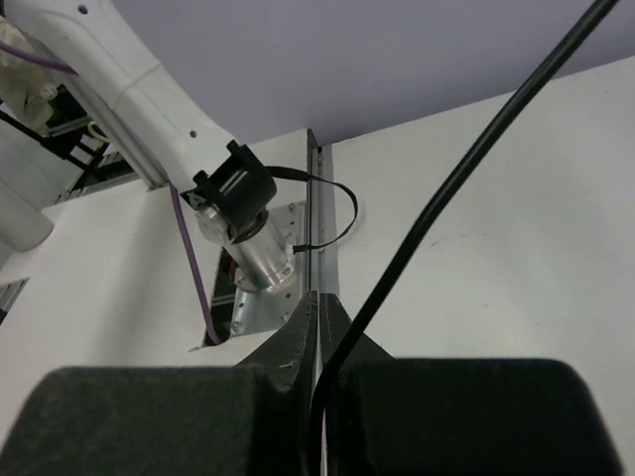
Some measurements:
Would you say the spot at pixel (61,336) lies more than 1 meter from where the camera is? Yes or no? No
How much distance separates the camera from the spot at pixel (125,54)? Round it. 0.32 meters
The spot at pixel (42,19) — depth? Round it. 0.29 meters
